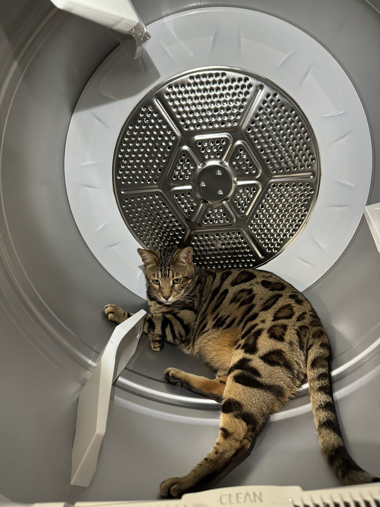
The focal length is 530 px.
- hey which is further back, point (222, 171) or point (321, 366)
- Point (222, 171)
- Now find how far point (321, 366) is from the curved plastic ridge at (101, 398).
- 0.334 m
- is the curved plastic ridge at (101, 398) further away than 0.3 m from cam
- Yep
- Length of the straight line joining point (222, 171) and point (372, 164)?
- 0.252 m
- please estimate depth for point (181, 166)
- 0.953 m
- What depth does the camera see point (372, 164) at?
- 0.853 m
